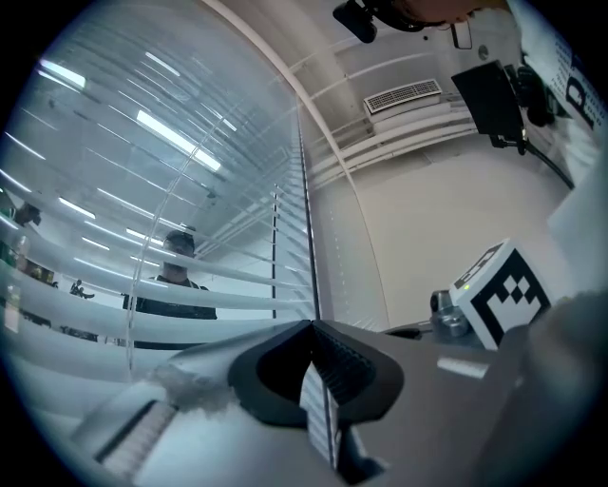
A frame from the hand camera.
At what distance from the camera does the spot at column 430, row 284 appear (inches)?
About 48.3 in from the camera.
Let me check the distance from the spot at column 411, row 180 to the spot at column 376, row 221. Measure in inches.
My estimate is 31.2 in.
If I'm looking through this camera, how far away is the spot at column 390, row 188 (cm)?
The camera is 173.4 cm from the spot at column 390, row 188.
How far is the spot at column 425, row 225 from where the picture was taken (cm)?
Estimated at 140.6 cm.
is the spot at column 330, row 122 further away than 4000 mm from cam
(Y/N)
N
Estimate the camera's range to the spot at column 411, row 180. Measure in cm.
I'd estimate 161.1 cm.
